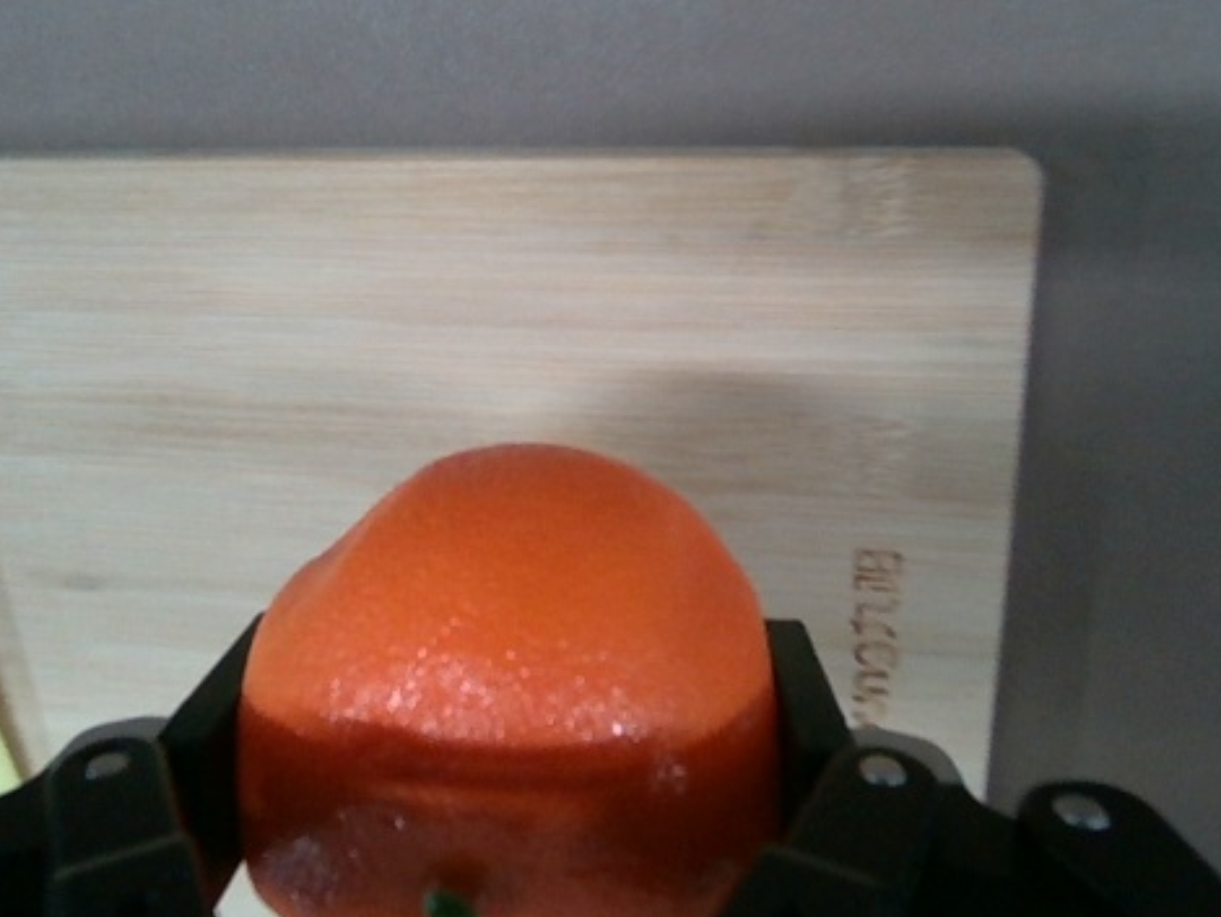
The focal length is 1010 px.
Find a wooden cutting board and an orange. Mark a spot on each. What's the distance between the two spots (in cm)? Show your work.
Wooden cutting board: at (177, 359), depth ≈ 23.6 cm
Orange: at (507, 715), depth ≈ 11.0 cm
Difference across the image ≈ 9.4 cm
Depth difference = 23.6 − 11.0 = 12.6 cm
Straight-line distance = √(difference across the image² + depth difference²) = √(9.4² + 12.6²) = 15.7 cm
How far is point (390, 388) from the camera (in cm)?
22.9
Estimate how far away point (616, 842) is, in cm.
11.0
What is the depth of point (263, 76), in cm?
22.8
